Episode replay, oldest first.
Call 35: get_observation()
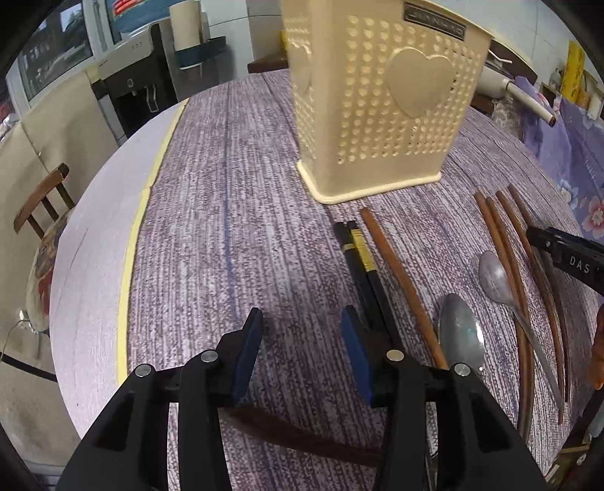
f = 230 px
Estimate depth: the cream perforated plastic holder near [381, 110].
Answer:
~11.5 centimeters.
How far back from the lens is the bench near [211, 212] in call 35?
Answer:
~17.5 centimeters.
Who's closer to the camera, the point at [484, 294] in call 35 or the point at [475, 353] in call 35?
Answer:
The point at [475, 353] in call 35.
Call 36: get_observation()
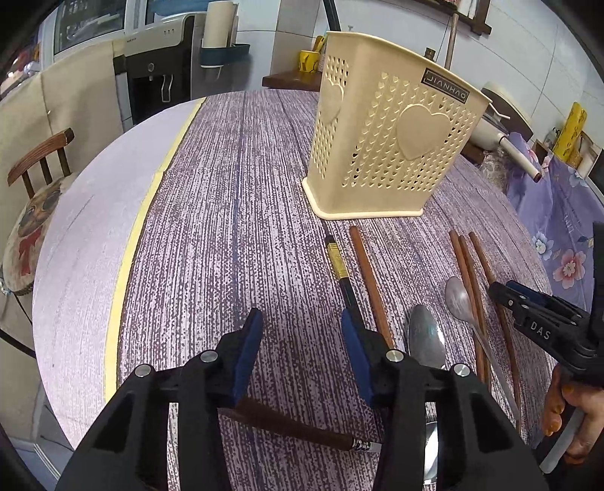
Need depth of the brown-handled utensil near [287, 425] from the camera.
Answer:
~10.1 centimeters.
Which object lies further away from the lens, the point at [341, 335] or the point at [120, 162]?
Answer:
The point at [120, 162].
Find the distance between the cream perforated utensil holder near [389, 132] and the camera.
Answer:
~14.0 centimeters.
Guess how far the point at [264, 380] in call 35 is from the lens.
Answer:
~11.0 centimeters.
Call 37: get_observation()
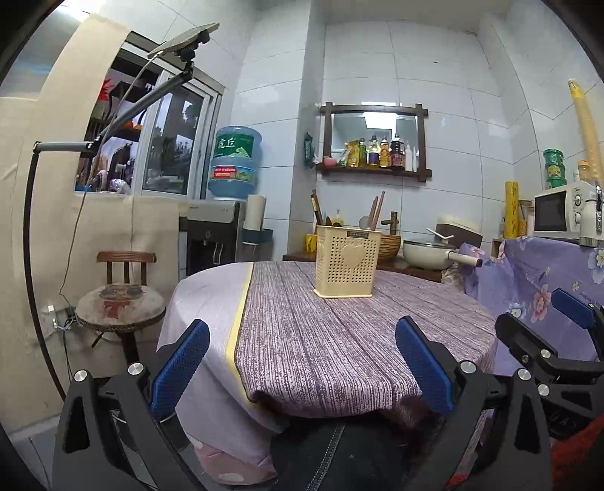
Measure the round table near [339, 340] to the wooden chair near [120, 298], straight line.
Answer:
~68.1 centimeters.
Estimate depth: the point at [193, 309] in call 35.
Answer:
~13.2 centimeters.
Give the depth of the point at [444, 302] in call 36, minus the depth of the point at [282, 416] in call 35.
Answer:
7.2 centimeters.
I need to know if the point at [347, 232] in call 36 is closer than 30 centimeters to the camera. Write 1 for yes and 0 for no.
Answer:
1
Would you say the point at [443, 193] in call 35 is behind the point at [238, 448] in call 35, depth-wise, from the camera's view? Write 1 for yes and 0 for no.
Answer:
1
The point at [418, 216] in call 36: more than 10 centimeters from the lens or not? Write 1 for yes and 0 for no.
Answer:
1
